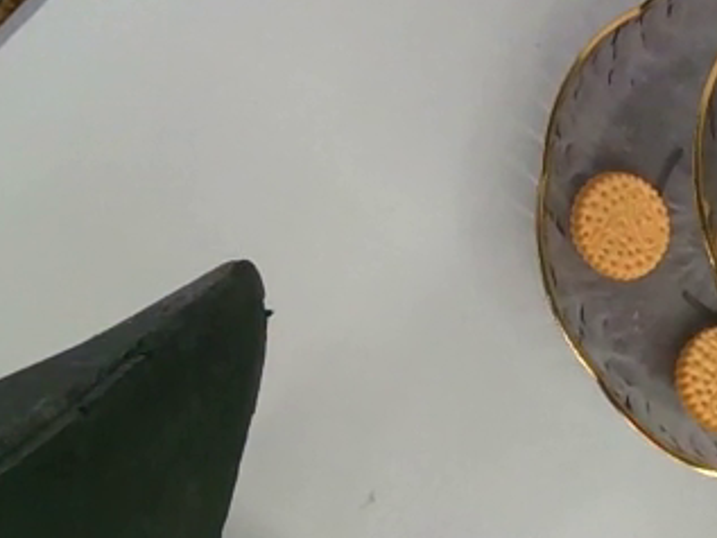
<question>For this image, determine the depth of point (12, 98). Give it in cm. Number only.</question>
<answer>41.9</answer>
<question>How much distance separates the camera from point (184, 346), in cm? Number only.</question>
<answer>12.3</answer>
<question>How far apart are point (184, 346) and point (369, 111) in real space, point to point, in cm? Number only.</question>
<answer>32.2</answer>
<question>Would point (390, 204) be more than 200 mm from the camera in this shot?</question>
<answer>yes</answer>
